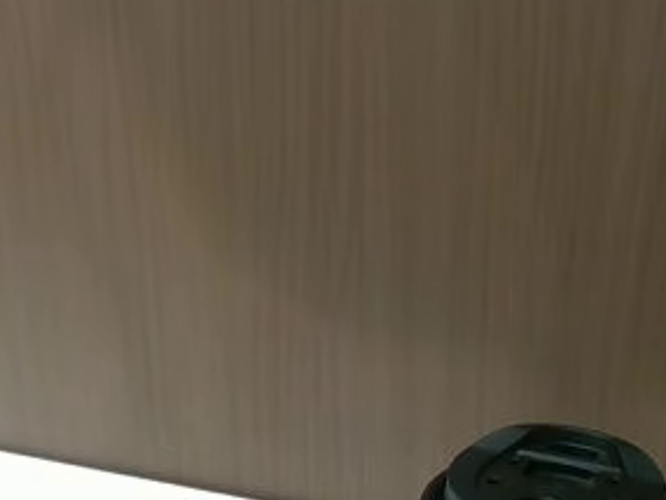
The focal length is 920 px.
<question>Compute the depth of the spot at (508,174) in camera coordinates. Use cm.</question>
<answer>40.2 centimetres</answer>
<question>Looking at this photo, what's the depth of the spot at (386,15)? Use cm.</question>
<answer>40.4 centimetres</answer>
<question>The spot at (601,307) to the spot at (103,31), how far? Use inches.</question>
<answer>10.4 inches</answer>
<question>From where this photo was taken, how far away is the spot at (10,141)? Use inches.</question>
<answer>19.2 inches</answer>
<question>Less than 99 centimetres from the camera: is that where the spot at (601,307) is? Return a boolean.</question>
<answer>true</answer>
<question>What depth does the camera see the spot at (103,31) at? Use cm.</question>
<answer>45.4 centimetres</answer>
